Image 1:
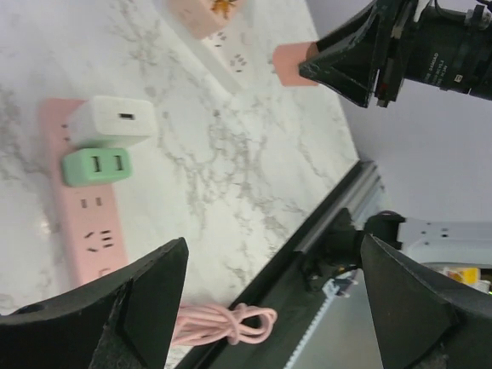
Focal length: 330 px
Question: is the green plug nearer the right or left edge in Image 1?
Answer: left

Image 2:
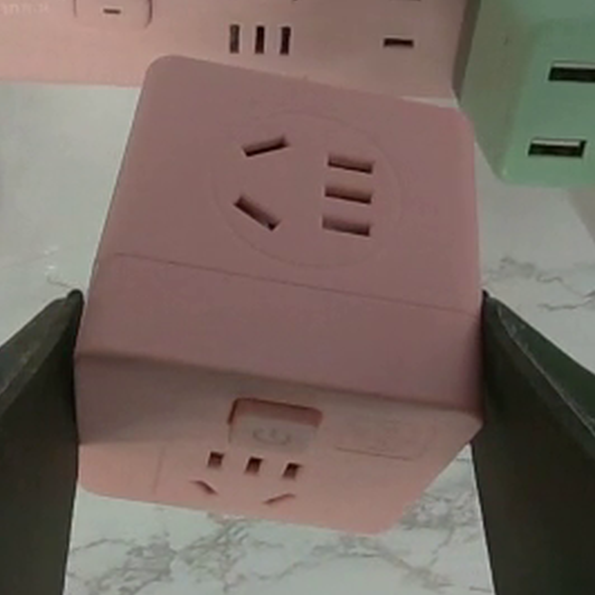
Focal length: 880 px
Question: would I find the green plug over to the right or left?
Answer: right

